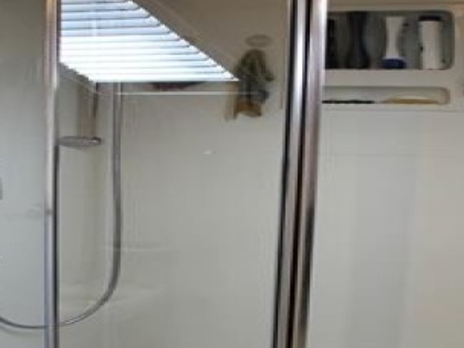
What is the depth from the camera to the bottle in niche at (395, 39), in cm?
339.3
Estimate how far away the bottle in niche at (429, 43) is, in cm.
347.7
